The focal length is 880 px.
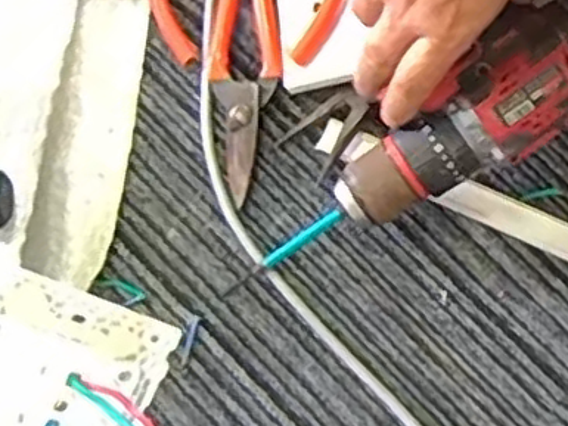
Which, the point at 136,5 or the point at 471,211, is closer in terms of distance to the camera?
the point at 471,211

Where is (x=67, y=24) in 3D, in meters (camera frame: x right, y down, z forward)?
(-0.127, -0.112, 0.543)

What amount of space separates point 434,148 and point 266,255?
0.119m

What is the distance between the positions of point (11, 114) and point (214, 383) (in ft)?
0.616

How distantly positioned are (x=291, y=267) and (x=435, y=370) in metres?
0.103

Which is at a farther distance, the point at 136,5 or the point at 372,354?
the point at 136,5

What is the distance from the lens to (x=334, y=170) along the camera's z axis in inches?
20.55

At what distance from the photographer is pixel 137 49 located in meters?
0.559

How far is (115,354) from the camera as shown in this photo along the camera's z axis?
0.385 metres

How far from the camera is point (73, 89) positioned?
54.6cm

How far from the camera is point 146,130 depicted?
0.545m

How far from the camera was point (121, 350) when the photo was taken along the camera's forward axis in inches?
15.21

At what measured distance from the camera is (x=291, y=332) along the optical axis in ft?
1.666

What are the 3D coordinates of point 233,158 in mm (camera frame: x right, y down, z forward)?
(-29, -32, 528)

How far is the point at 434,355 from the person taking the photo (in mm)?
500

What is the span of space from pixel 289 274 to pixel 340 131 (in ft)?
0.293

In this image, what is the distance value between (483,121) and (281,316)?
0.161m

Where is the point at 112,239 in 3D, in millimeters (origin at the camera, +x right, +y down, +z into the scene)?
(-98, 16, 523)

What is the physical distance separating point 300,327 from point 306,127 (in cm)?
12.0

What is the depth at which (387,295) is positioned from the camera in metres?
0.508
